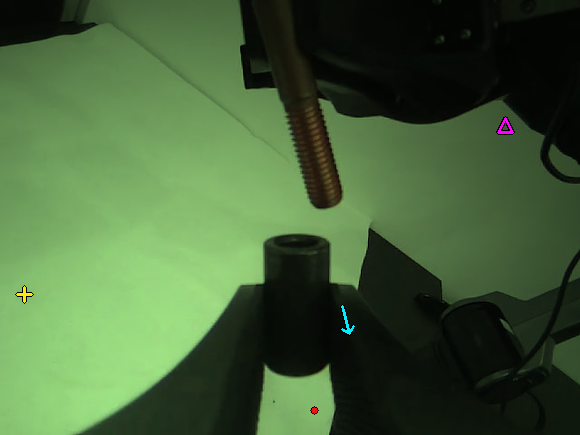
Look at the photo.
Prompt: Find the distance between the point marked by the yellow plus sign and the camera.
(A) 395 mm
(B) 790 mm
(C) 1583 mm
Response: (A)

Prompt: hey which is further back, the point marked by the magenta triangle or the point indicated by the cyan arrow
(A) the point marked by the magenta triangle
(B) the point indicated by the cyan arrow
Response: (A)

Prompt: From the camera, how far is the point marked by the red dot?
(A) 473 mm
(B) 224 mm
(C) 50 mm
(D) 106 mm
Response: (A)

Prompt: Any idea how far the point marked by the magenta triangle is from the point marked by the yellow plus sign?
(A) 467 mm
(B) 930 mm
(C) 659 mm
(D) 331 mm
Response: (C)

